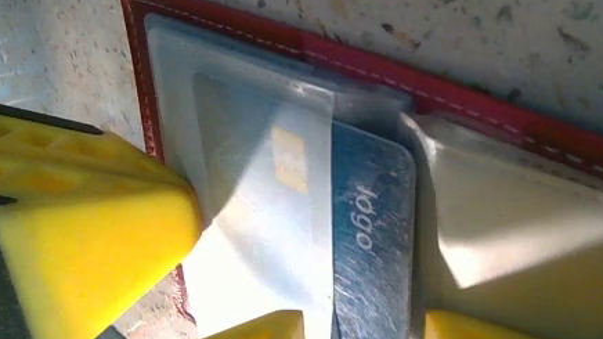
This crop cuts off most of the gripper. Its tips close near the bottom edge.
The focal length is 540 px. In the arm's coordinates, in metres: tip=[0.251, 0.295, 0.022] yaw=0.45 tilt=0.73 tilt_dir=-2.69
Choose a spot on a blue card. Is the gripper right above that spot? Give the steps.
Blue card: at (374, 213)
Where the gripper would land: (378, 323)
Gap right in the picture ≈ -0.001 m
Gap up in the picture ≈ 0.023 m
Picture right, in the arm's axes = (cos(yaw), sin(yaw)) = (cos(0.45), sin(0.45)) = (0.900, 0.435)
Picture up, in the arm's axes = (-sin(yaw), cos(yaw)) = (-0.435, 0.900)
Move = gap right × picture right + gap up × picture up = -0.001 × (0.900, 0.435) + 0.023 × (-0.435, 0.900) = (-0.011, 0.020) m
Goal = tip + move = (0.251, 0.295) + (-0.011, 0.020) = (0.240, 0.315) m
Length of the move = √((-0.011)² + 0.020²) = 0.023 m
Lined up (within 0.02 m)? 0.023 ≥ 0.02, so no
